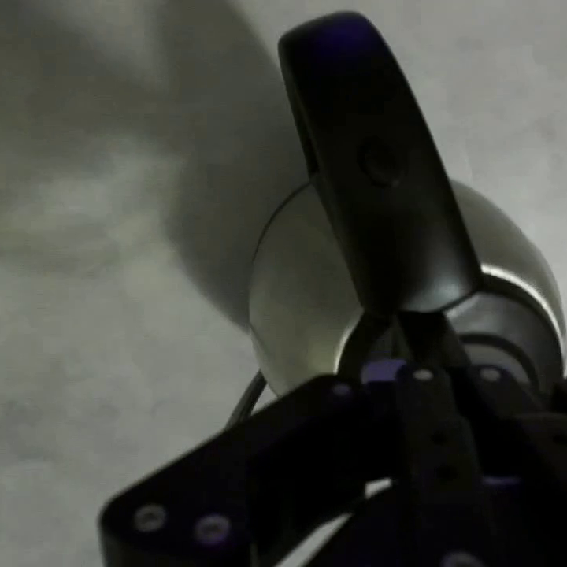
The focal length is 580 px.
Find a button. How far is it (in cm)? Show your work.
Pixel: (378, 160)
Edges: (364, 143), (396, 184)
Apparent size = sqrt((396 - 364)^2 + (184 - 143)^2) = 52 px
Actual size: about 1.6 cm
Depth = focal length * actual size / apparent size = 580 * 1.6 / 52 = 17.8 cm
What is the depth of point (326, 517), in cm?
11.6
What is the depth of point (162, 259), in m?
0.411
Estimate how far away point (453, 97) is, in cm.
40.3
